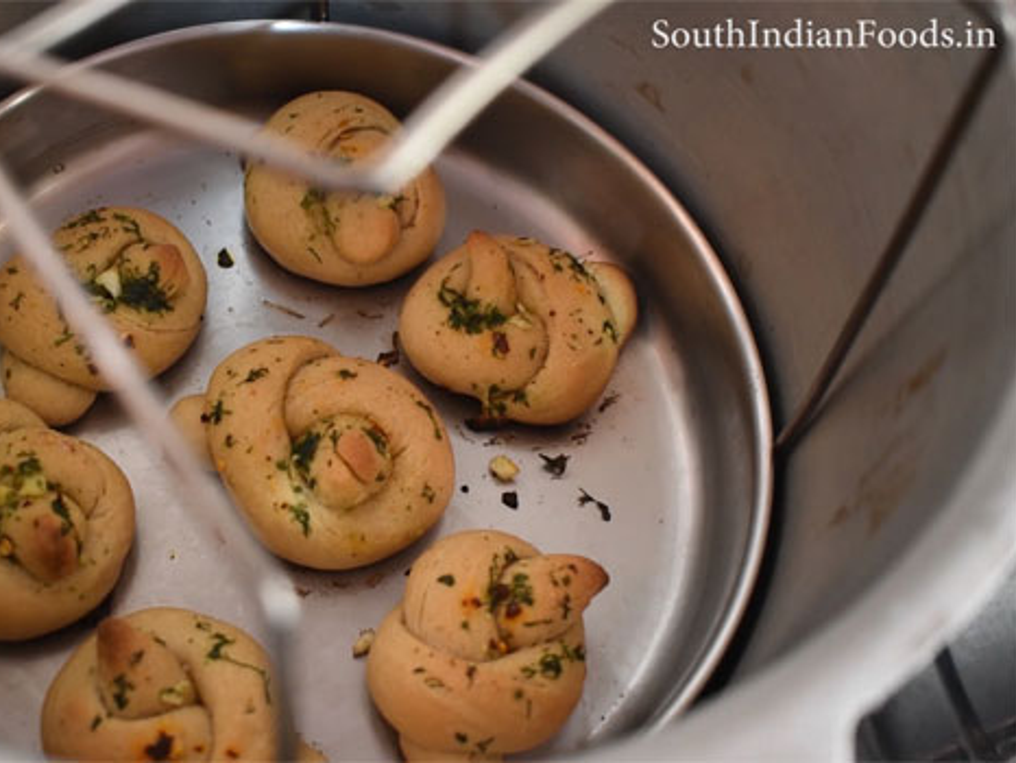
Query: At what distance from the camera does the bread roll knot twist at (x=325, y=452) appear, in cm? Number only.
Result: 33.3
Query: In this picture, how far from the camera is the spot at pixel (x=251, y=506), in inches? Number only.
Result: 13.3
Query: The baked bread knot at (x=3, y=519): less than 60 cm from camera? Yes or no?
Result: yes
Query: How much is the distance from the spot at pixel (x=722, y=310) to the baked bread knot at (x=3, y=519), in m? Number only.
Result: 0.173
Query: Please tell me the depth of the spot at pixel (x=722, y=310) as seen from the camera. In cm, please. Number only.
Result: 37.7
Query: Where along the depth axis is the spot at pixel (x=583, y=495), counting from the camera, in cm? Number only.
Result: 36.5
